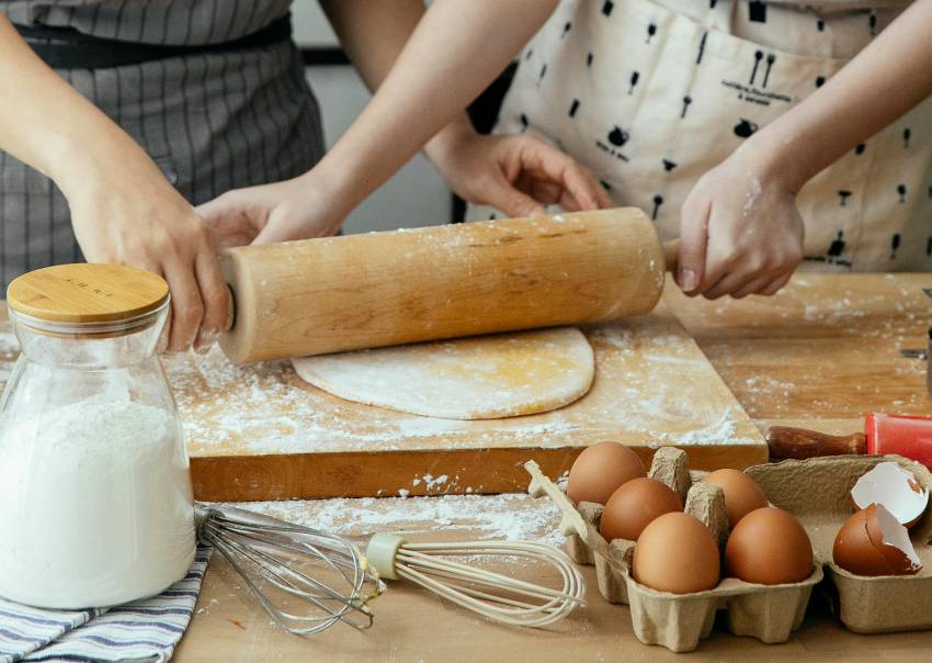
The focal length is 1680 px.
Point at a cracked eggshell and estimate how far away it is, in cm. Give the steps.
Location: (875, 544)
Endpoints: (838, 534), (921, 563)
Apparent span = sqrt((921 - 838)^2 + (563 - 534)^2) = 88 px
Actual span: about 4.5 cm
Depth = focal length * actual span / apparent span = 1680 * 4.5 / 88 = 85.9 cm
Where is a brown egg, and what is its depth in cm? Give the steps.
Location: (677, 555)
Endpoints: (634, 549), (718, 562)
Apparent span = sqrt((718 - 634)^2 + (562 - 549)^2) = 85 px
Actual span: about 4.2 cm
Depth = focal length * actual span / apparent span = 1680 * 4.2 / 85 = 83.0 cm
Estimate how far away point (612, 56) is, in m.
1.413
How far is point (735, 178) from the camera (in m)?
1.227
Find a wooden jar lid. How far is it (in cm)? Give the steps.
Location: (87, 293)
Endpoints: (7, 295), (168, 291)
Apparent span = sqrt((168 - 7)^2 + (295 - 291)^2) = 161 px
Actual span: about 7.9 cm
Depth = focal length * actual span / apparent span = 1680 * 7.9 / 161 = 82.4 cm
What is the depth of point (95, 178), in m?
1.059
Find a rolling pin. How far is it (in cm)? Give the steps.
Location: (441, 283)
Endpoints: (234, 306), (674, 257)
Apparent span = sqrt((674 - 234)^2 + (306 - 257)^2) = 443 px
Actual span: about 30.4 cm
Depth = focal length * actual span / apparent span = 1680 * 30.4 / 443 = 115.3 cm
